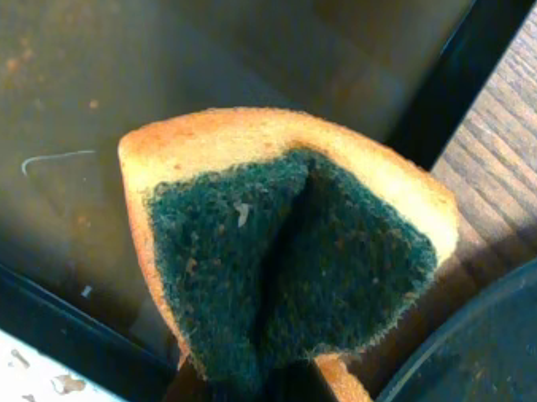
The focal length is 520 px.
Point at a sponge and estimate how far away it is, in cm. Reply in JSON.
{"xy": [294, 229], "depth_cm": 7.7}
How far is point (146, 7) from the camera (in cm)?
20.9
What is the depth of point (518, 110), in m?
0.251
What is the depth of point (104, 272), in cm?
21.0
